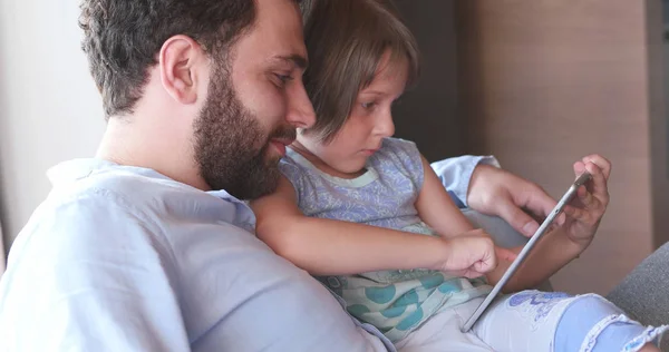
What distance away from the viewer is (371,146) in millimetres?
1273

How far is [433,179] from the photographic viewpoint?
136 cm

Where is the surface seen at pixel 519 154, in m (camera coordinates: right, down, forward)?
(0.62, -0.07, 2.60)

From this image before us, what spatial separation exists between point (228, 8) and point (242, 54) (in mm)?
61

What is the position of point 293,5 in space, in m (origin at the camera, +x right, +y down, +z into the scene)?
(-0.06, -0.24, 1.08)

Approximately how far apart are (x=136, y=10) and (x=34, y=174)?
458 millimetres

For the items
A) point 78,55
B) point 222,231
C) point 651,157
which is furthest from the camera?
point 651,157

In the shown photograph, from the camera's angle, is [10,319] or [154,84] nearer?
[10,319]

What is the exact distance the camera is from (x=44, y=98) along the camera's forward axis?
52.1 inches

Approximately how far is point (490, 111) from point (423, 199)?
1.35 m

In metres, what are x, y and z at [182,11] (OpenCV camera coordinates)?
(-0.19, -0.21, 0.98)

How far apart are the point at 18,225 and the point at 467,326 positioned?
741mm

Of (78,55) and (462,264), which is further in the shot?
(78,55)

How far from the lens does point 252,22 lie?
101 cm

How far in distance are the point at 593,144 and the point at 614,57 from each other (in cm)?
27

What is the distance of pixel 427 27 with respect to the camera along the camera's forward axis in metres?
2.49

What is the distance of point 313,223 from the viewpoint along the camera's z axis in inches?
41.3

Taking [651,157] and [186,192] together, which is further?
[651,157]

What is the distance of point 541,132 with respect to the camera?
8.32 ft

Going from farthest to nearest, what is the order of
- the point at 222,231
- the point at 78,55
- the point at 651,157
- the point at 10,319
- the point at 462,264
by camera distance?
the point at 651,157, the point at 78,55, the point at 462,264, the point at 222,231, the point at 10,319

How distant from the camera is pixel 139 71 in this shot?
3.28ft

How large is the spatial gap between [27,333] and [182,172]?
1.05 feet

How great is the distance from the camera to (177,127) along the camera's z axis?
98 centimetres
